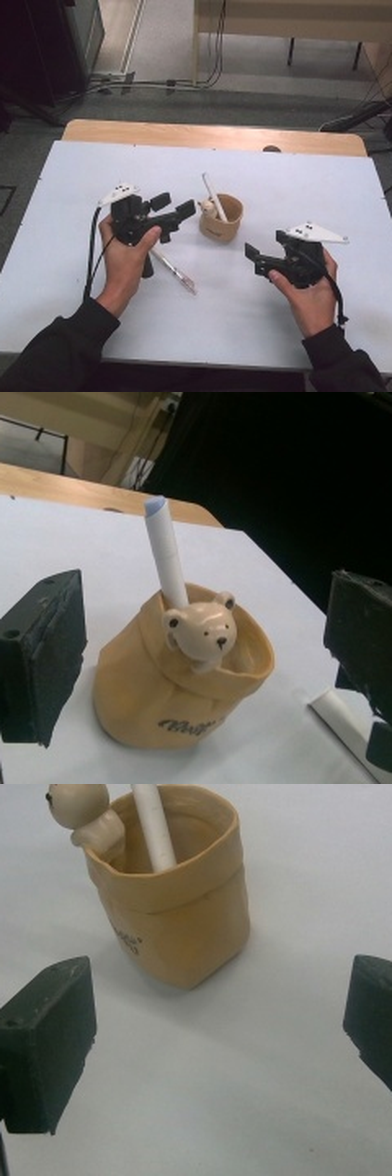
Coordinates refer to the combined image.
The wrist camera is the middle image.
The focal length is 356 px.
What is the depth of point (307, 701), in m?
0.332
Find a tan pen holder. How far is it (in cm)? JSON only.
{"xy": [183, 678], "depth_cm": 16.8}
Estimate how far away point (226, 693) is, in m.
0.177
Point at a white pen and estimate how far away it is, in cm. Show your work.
Position in the image: (165, 552)
Edges: (151, 555), (177, 549)
Size in pixels = sqrt((177 - 151)^2 + (555 - 549)^2) = 27 px
Actual size: about 1.3 cm
Distance from the camera = focal length * actual size / size in pixels = 356 * 1.3 / 27 = 17.1 cm
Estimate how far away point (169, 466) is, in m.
1.530
